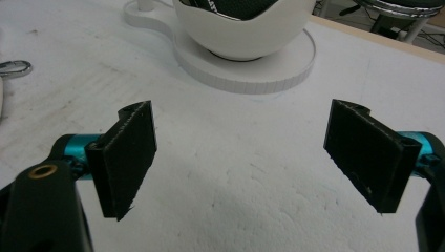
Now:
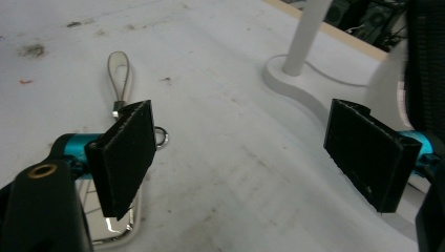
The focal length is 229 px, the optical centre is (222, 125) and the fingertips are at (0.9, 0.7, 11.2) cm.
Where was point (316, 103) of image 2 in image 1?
[164, 26]
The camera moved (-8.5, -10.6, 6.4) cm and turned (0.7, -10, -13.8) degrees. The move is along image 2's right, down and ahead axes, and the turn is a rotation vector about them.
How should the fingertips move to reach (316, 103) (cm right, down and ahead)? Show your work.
In image 1: (164, 26)
Lens distortion: small
With the camera's turn undone = (164, 26) rotated by (-0.7, 10, 13.8) degrees = (229, 25)
Disparity in x = 229 - 316 = -87 px
Pixels from centre = 229 - 222 = 7 px
Depth = (focal length · move right - pixels from centre · move ahead) / disparity = (229 · (-8.5) - 7 · 6.4) / (-87) = (-1946.5 - 44.8) / (-87) = -1991.3 / (-87) = 22.9 cm
Right of the camera = (x - centre x) · depth / focal length = (316 - 222) · 22.9 / 229 = 9.4 cm
Down from the camera = (y - centre y) · depth / focal length = (103 - 125) · 22.9 / 229 = -2.2 cm
Offset = (right, down, depth) - fingertips = (9.4, -2.2, 22.9) - (0.9, 0.7, 11.2) = (8.5, -2.9, 11.7) cm
Between the fingers? no
